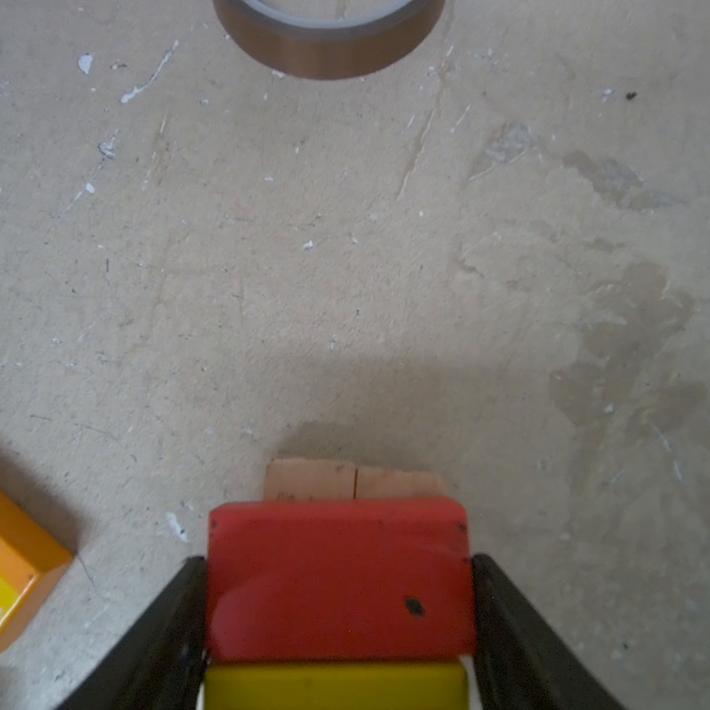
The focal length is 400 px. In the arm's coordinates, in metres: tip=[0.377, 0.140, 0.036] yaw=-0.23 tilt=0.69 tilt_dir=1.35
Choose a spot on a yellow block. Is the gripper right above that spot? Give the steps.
Yellow block: pixel (335, 685)
Spot straight below the gripper: (331, 581)
Error right in the picture: about 0.001 m
Error up in the picture: about -0.017 m
Picture right, in the arm's axes = (cos(yaw), sin(yaw)) = (cos(-0.23), sin(-0.23)) = (0.974, -0.228)
Picture up, in the arm's axes = (-sin(yaw), cos(yaw)) = (0.228, 0.974)
Move = error right * picture right + error up * picture up = 0.001 * (0.974, -0.228) + (-0.017) * (0.228, 0.974) = (-0.003, -0.017) m
Target = tip + move = (0.377, 0.140) + (-0.003, -0.017) = (0.374, 0.123) m
Distance to move = sqrt((-0.003)^2 + (-0.017)^2) = 0.017 m
Lined up (within 0.02 m)? 0.017 < 0.02, so yes
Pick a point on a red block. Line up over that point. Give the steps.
Red block: pixel (338, 577)
Spot straight below the gripper: (331, 581)
Error right in the picture: about 0.002 m
Error up in the picture: about 0.001 m
Picture right, in the arm's axes = (cos(yaw), sin(yaw)) = (cos(-0.23), sin(-0.23)) = (0.974, -0.228)
Picture up, in the arm's axes = (-sin(yaw), cos(yaw)) = (0.228, 0.974)
Move = error right * picture right + error up * picture up = 0.002 * (0.974, -0.228) + 0.001 * (0.228, 0.974) = (0.002, 0.001) m
Target = tip + move = (0.377, 0.140) + (0.002, 0.001) = (0.379, 0.141) m
Distance to move = sqrt(0.002^2 + 0.001^2) = 0.002 m
Already lined up (within 0.02 m)? 0.002 < 0.02, so yes
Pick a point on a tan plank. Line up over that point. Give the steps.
Tan plank: pixel (349, 483)
Spot straight below the gripper: (331, 581)
Error right in the picture: about 0.006 m
Error up in the picture: about 0.020 m
Picture right, in the arm's axes = (cos(yaw), sin(yaw)) = (cos(-0.23), sin(-0.23)) = (0.974, -0.228)
Picture up, in the arm's axes = (-sin(yaw), cos(yaw)) = (0.228, 0.974)
Move = error right * picture right + error up * picture up = 0.006 * (0.974, -0.228) + 0.020 * (0.228, 0.974) = (0.010, 0.018) m
Target = tip + move = (0.377, 0.140) + (0.010, 0.018) = (0.387, 0.158) m
Distance to move = sqrt(0.010^2 + 0.018^2) = 0.021 m
Already lined up (within 0.02 m)? 0.021 >= 0.02, so no
